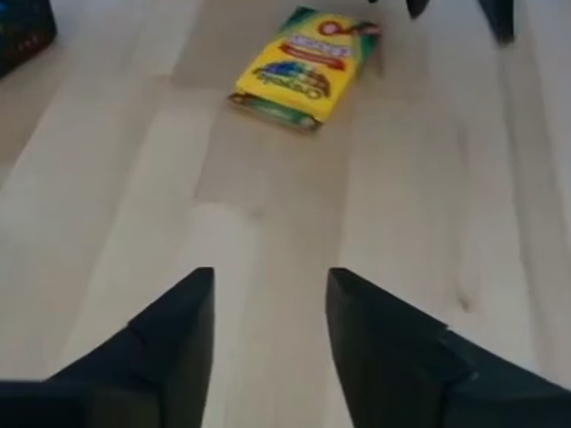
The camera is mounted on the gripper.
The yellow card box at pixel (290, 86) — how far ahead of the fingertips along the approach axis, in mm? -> 238 millimeters
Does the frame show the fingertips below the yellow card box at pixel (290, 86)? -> yes
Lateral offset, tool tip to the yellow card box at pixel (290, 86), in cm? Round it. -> right 3 centimeters
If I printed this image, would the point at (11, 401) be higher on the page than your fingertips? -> no
